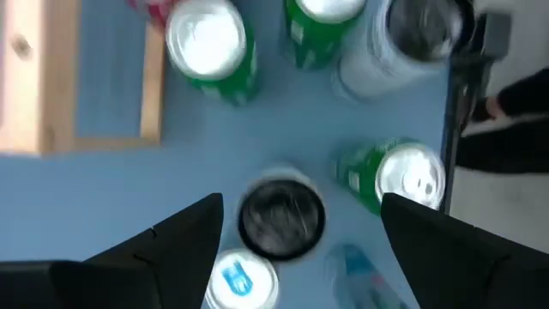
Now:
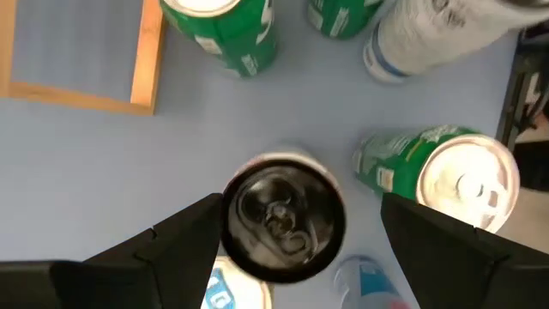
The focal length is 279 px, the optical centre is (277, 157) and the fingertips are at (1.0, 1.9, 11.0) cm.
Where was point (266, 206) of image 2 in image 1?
[268, 211]
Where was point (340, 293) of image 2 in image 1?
[330, 275]
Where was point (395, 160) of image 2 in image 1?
[359, 167]
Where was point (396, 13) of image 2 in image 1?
[350, 58]
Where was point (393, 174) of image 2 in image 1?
[359, 177]
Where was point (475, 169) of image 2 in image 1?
[413, 168]
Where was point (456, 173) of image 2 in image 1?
[401, 173]
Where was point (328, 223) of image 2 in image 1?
[313, 218]
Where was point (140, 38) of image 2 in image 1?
[145, 82]
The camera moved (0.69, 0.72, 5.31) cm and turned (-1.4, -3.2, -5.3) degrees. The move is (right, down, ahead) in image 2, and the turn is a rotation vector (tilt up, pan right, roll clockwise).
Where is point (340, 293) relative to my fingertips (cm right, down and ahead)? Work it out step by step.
Match in image 1: (330, 275)
Lens distortion: small, but the point shifts too little to triangulate reliably
Depth by eye ≈ 25.9 cm
Right of the camera = (x - centre x) × depth / focal length = (340 - 277) × 25.9 / 279 = 5.8 cm
Down from the camera = (y - centre y) × depth / focal length = (293 - 157) × 25.9 / 279 = 12.6 cm
Offset = (right, down, depth) - fingertips = (5.8, 12.6, 25.9) - (1.0, 1.9, 11.0) = (4.8, 10.7, 14.9) cm
Between the fingers? no
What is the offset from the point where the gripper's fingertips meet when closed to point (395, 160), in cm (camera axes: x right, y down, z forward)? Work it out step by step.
Match in image 1: (359, 167)
Lens distortion: small
Without the rotation = (359, 167) rotated by (1.4, 3.2, 5.3) degrees = (375, 169)
Disparity in x = 375 - 395 = -20 px
Pixels from centre = 375 - 277 = 98 px
Depth = (focal length × move right - pixels from centre × move ahead) / disparity = (279 × 0.69 - 98 × 5.31) / (-20) = (192.51 - 520.38) / (-20) = -327.87 / (-20) = 16.4 cm
Right of the camera = (x - centre x) × depth / focal length = (395 - 277) × 16.4 / 279 = 6.9 cm
Down from the camera = (y - centre y) × depth / focal length = (160 - 157) × 16.4 / 279 = 0.2 cm
Offset = (right, down, depth) - fingertips = (6.9, 0.2, 16.4) - (1.0, 1.9, 11.0) = (5.9, -1.7, 5.4) cm
Between the fingers? no
